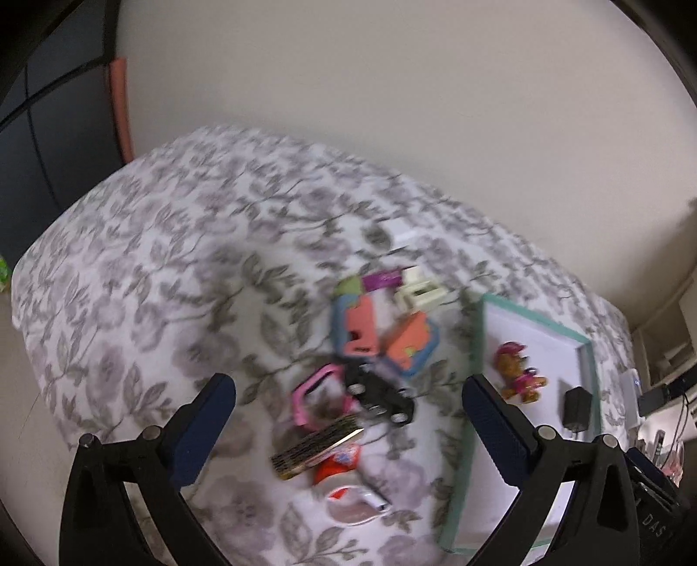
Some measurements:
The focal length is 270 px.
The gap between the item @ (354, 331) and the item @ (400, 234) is 9.8 centimetres.
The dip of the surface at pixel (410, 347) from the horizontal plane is 5°.
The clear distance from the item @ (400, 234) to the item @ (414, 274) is 4.6 centimetres.
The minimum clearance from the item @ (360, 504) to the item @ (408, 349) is 10.2 centimetres.
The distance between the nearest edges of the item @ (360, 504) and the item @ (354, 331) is 10.4 centimetres.
